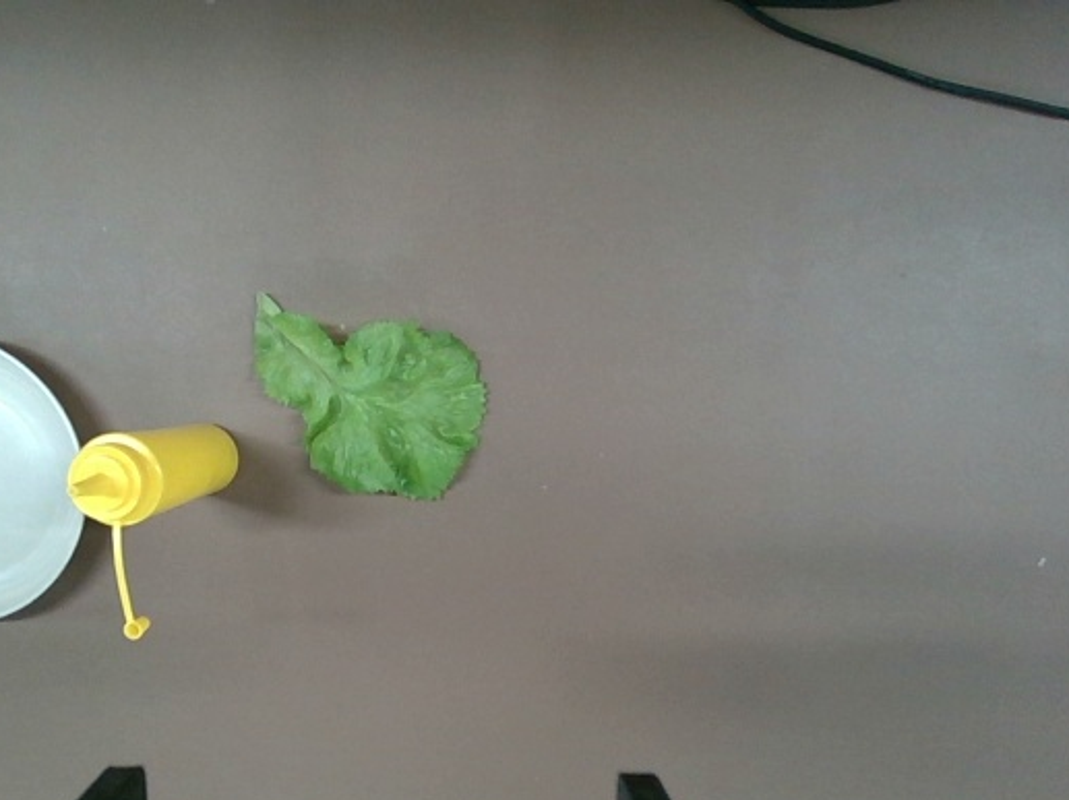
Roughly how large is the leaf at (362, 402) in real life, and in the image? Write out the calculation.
Physical span ≈ 14.3 cm
Opposite edges: (263, 384), (478, 425)
Span in the image = √((478 - 263)² + (425 - 384)²) = 219 px
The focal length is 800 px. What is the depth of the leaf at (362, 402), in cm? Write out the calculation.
Distance = focal length × physical span / span in the image = 800 × 14.3 / 219 = 52.2 cm
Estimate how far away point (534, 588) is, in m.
0.540
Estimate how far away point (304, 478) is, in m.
0.540
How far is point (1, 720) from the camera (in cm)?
58.0
